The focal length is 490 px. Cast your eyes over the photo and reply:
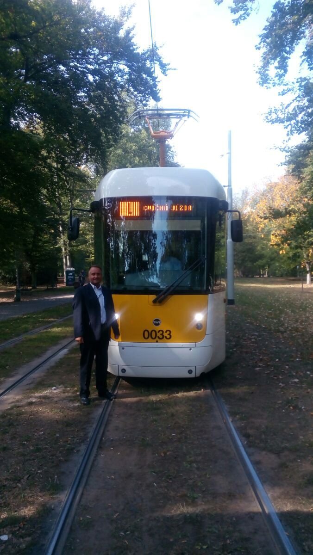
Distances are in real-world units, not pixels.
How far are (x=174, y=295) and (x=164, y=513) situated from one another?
3812 millimetres

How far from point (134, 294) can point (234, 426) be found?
2.49m

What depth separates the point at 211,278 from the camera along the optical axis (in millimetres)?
7445

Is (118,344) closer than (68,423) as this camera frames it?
No

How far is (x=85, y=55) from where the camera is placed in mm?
17797

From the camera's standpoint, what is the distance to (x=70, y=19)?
52.7 feet

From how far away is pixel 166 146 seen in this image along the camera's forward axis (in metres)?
40.4

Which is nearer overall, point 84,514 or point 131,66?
point 84,514

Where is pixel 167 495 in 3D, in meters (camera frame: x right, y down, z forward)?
(0.09, 1.82, 4.09)

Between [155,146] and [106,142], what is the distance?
16.9m

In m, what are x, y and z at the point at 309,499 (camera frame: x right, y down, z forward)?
(1.23, 1.79, 3.95)

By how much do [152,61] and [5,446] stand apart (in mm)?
17421

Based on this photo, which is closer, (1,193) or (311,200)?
(311,200)

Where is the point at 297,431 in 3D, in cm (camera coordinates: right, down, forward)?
(160, 175, 556)

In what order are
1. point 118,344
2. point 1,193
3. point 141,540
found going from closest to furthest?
point 141,540
point 118,344
point 1,193

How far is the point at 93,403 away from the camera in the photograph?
22.5 ft

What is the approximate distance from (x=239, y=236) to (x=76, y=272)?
47.0 meters

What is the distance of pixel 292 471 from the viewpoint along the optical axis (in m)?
4.52

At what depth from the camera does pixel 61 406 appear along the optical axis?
262 inches

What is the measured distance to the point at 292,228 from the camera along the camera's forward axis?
44.5 feet

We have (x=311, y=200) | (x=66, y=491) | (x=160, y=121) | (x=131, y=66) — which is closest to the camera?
(x=66, y=491)

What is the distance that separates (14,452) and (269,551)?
2829mm

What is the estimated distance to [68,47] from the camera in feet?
54.3
